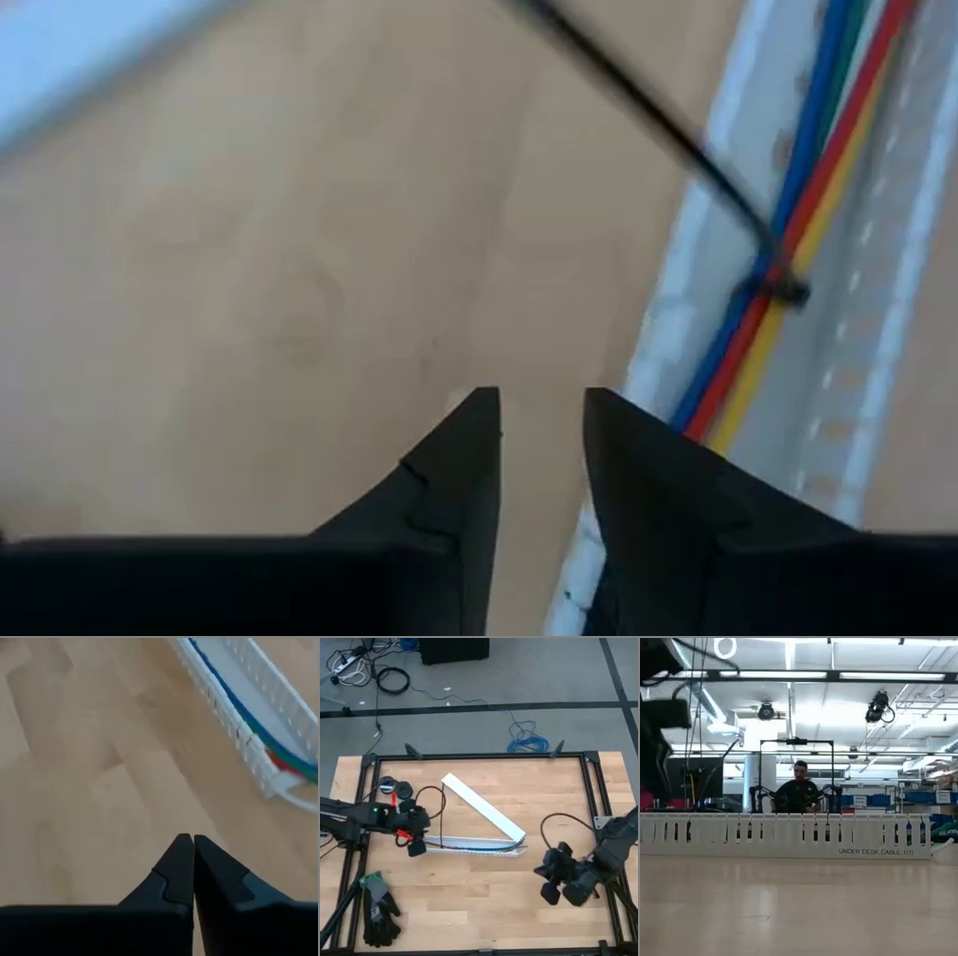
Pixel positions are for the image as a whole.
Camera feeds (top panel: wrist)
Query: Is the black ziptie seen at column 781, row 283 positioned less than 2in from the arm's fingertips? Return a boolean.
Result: False
